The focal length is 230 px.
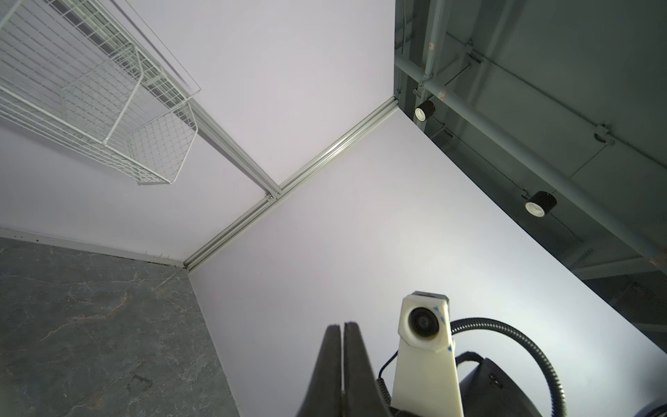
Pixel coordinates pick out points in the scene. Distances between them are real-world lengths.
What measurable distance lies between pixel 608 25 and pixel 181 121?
276.4 cm

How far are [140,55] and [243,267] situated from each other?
60.7cm

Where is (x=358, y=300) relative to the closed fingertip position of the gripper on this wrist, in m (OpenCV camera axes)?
(0.064, 0.222, 0.623)

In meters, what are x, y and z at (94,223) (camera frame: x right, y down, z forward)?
(-0.557, 0.038, 0.536)

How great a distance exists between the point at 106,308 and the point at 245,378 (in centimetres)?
39.2

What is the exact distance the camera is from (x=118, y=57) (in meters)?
0.35

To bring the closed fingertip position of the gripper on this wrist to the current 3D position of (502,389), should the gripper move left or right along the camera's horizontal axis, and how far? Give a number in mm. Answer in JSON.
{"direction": "right", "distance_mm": 143}

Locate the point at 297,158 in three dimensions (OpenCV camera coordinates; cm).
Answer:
(-13.7, -14.9, 80.8)

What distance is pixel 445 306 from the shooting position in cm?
17.4

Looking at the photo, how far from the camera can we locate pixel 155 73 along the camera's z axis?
390mm

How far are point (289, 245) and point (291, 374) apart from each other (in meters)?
0.36

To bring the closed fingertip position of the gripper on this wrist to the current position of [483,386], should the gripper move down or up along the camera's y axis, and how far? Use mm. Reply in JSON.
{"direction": "down", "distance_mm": 103}

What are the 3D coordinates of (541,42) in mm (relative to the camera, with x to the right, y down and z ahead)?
(1781, -1335, 2052)

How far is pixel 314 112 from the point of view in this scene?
69.6 cm

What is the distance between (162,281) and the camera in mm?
663

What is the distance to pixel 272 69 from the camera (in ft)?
1.71

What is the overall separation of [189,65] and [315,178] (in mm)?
508

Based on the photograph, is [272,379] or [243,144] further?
[272,379]

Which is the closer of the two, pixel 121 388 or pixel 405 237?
pixel 121 388

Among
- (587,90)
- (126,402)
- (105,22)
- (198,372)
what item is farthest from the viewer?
(587,90)

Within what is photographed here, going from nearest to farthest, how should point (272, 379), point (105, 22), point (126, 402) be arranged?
point (105, 22) < point (126, 402) < point (272, 379)

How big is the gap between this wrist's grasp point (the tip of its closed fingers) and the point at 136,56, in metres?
0.48

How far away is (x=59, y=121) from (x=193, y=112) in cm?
23.9

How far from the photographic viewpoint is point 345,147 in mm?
885

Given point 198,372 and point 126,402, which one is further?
point 198,372

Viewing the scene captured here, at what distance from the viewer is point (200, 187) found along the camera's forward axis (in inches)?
25.58

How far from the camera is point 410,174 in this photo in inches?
31.91
